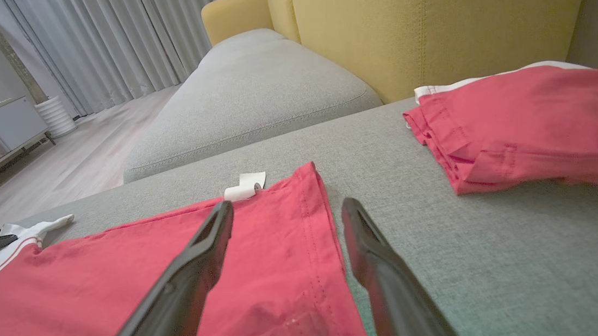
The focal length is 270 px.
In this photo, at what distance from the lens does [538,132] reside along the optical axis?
0.16 metres

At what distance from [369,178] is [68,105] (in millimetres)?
4154

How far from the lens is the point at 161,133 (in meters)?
0.55

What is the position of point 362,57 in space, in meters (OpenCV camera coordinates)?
(0.142, -0.247, 0.627)

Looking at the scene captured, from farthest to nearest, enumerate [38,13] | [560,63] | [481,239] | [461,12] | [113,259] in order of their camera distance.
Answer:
1. [38,13]
2. [461,12]
3. [560,63]
4. [113,259]
5. [481,239]

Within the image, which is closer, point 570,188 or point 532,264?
point 532,264

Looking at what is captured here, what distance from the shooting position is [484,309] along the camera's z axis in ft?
0.39

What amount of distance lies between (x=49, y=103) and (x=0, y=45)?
60.0 centimetres

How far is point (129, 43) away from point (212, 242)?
12.513 ft

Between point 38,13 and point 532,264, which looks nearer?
point 532,264

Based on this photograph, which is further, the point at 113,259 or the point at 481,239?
the point at 113,259

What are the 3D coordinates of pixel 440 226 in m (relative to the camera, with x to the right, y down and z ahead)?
(0.084, 0.035, 0.160)

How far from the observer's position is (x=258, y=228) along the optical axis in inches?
7.34

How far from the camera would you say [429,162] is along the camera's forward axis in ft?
0.70

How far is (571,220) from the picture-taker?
146 millimetres

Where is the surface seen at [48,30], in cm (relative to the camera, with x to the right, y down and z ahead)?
(-276.7, -153.7, 279.6)

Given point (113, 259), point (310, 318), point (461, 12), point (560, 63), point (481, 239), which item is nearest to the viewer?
point (310, 318)

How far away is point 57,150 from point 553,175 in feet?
9.95

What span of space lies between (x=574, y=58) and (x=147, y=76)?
371.7cm

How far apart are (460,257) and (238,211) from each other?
0.15 m

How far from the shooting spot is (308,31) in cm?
115.3

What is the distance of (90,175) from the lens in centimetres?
146.5

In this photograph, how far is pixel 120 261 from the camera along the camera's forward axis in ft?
0.62
